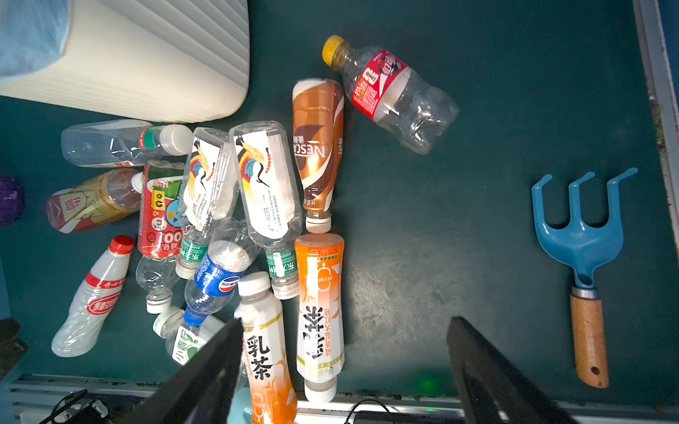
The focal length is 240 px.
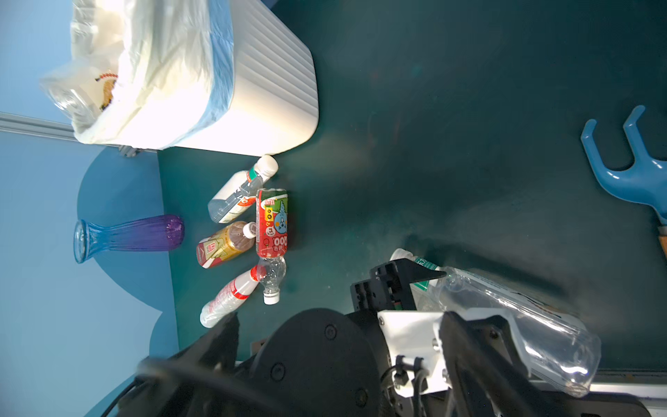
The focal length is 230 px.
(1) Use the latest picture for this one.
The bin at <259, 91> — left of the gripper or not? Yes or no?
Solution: yes
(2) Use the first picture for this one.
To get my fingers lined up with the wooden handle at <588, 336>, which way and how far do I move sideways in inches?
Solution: 9.6 right
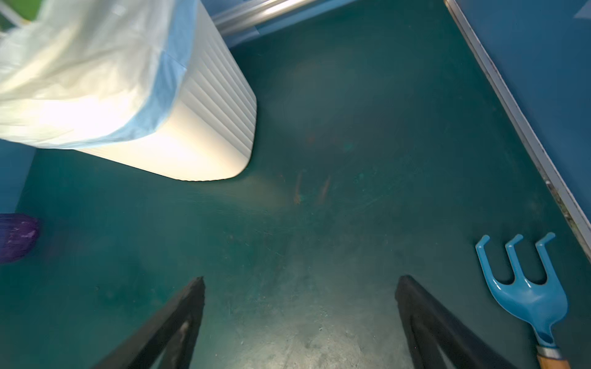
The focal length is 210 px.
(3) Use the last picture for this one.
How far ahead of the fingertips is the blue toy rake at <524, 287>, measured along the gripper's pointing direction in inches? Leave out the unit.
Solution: 3.7
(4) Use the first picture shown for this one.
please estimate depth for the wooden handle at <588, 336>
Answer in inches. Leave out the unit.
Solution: 9.2
